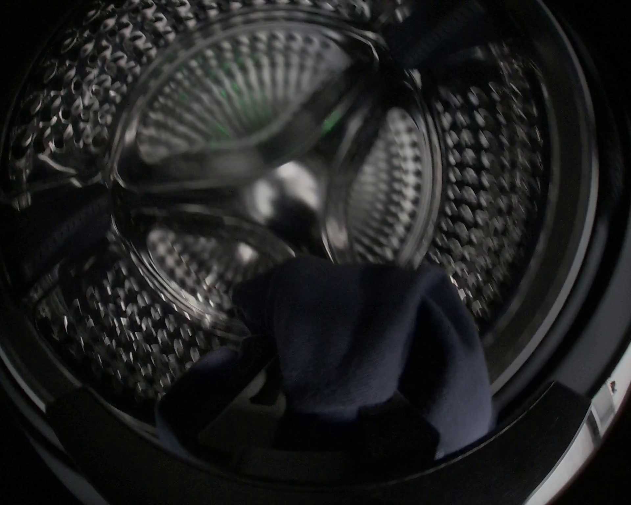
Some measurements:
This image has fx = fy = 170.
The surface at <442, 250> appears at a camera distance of 25cm.
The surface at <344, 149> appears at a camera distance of 18cm.
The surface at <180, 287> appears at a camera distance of 21cm.
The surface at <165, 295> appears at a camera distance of 20cm.
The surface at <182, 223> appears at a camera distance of 18cm.
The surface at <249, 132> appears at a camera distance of 15cm.
